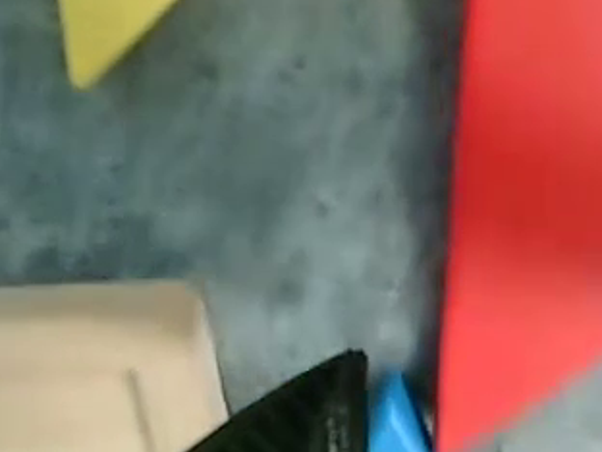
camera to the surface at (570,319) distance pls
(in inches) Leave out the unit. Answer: 4.7
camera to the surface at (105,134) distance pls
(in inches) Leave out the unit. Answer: 4.9
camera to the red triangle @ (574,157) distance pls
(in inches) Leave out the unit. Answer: 4.3
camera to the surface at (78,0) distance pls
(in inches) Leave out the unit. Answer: 4.2
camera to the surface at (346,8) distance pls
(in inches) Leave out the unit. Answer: 4.4
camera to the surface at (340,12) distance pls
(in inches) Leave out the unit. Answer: 4.4
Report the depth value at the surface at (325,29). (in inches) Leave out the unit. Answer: 4.5
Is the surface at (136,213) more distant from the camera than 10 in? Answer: No.
